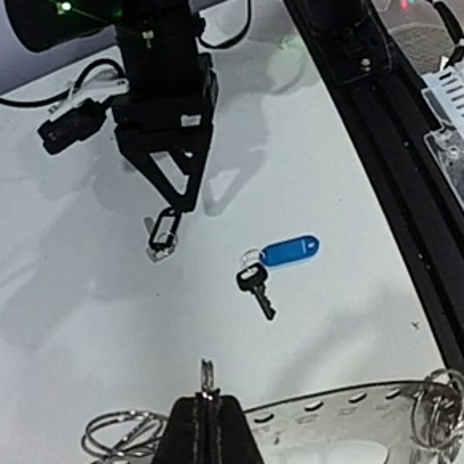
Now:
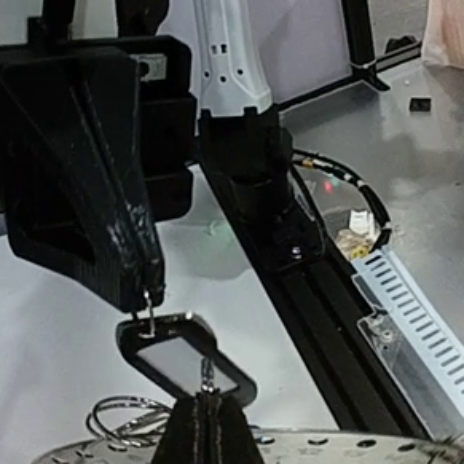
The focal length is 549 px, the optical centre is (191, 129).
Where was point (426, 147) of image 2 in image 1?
out of view
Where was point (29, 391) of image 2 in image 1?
[95, 204]
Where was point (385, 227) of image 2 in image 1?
[459, 44]
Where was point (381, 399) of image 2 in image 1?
[443, 217]
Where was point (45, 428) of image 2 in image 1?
[107, 239]
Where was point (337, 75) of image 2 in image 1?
out of view
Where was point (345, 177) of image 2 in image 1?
out of view
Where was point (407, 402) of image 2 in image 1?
out of view
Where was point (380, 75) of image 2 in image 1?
out of view
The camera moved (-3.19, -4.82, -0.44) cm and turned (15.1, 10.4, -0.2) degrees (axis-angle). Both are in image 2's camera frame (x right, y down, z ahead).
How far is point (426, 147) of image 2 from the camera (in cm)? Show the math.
In image 1: out of view, so can't triangulate
Estimated depth ≈ 63.6 cm
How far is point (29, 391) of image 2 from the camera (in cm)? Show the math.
In image 1: (95, 204)
Lens distortion: too large to triangulate
Estimated depth ≈ 48.9 cm
